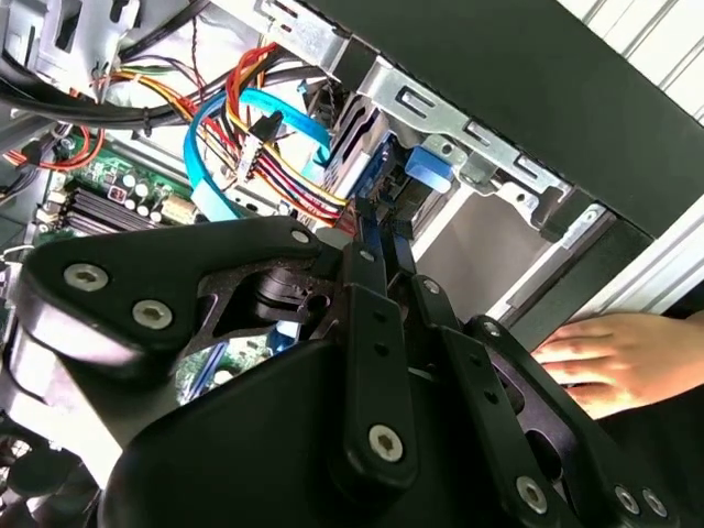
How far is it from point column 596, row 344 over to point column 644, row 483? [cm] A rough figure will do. 35 cm
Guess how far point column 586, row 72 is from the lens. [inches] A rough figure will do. 5 in
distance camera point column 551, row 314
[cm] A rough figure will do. 18 cm
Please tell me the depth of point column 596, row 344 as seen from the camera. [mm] 395 mm
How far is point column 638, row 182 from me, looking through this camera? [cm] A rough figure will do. 15 cm
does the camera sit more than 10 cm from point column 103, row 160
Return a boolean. true
